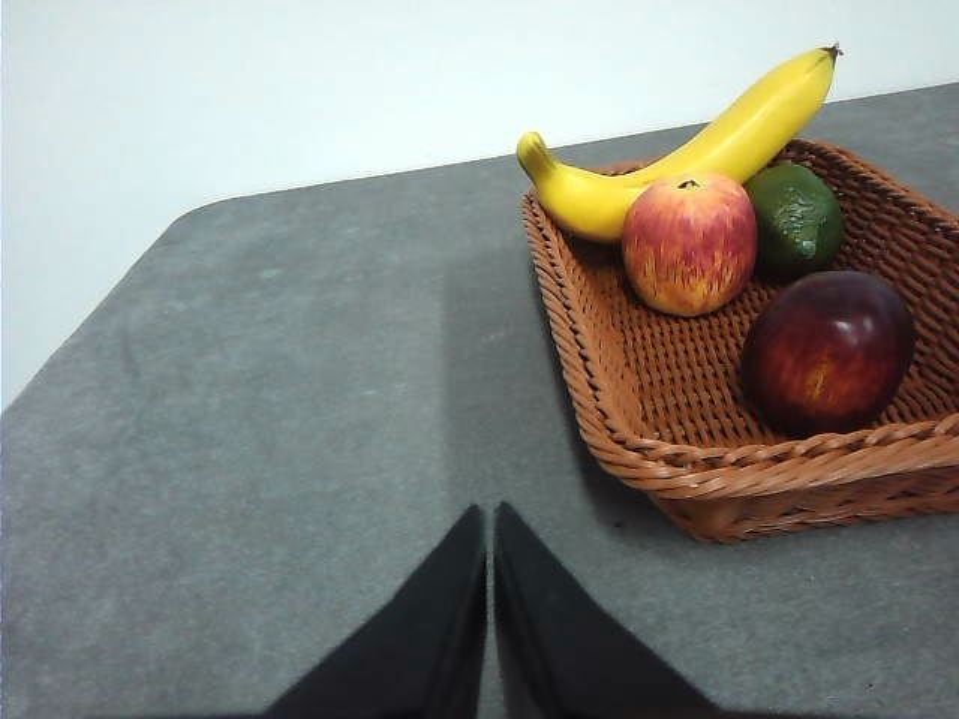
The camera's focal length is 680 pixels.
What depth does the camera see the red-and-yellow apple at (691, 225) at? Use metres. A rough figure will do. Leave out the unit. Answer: 0.34
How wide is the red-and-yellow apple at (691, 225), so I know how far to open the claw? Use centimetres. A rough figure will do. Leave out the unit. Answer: 7
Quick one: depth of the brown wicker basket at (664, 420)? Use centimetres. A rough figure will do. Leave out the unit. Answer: 31
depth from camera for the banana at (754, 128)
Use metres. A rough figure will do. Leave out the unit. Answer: 0.40
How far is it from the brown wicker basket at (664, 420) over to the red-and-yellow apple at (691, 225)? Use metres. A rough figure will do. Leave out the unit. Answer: 0.10
